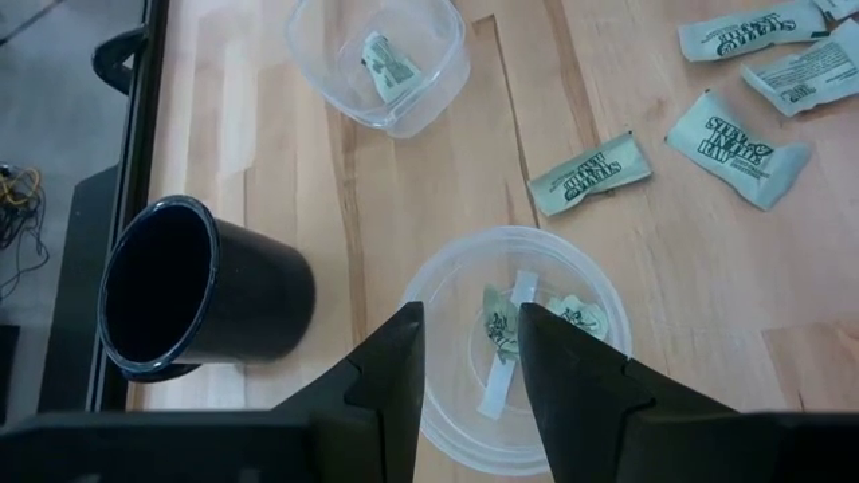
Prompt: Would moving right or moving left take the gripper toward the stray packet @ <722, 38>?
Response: Right.

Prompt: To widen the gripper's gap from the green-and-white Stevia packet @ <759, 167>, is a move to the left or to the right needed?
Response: Left.

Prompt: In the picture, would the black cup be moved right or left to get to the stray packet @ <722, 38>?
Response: Right.

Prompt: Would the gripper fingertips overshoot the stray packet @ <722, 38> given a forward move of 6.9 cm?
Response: No.

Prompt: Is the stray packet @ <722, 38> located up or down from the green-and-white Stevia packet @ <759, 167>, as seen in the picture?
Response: Up.

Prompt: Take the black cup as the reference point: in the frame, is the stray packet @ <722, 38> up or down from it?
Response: Up.

